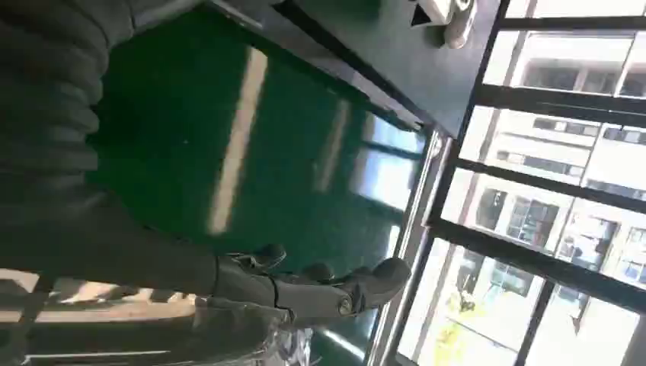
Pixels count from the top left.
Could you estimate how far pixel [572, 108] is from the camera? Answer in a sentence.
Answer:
That's 2.49 metres.
